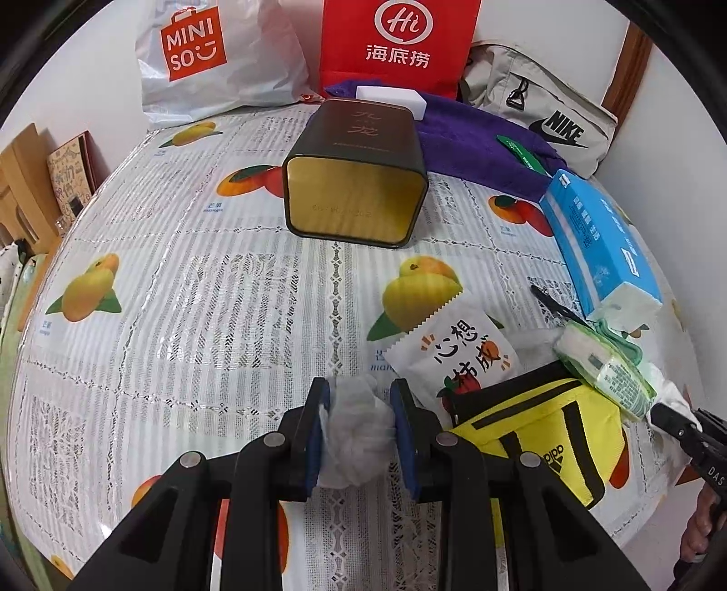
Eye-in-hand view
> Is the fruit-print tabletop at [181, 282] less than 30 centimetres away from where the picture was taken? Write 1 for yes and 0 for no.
1
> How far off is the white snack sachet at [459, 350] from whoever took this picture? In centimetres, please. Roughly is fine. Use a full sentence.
The camera is separated from the white snack sachet at [459, 350] by 14 centimetres.
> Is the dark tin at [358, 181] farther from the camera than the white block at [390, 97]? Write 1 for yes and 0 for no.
0
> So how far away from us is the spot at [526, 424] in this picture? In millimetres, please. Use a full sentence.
Relative to the camera, the spot at [526, 424] sits at a depth of 109 millimetres.
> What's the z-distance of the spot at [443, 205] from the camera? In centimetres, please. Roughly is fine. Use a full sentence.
From the viewpoint of this photo, the spot at [443, 205] is 22 centimetres away.
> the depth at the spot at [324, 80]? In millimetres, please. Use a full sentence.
In this image, the depth of the spot at [324, 80] is roughly 316 millimetres.
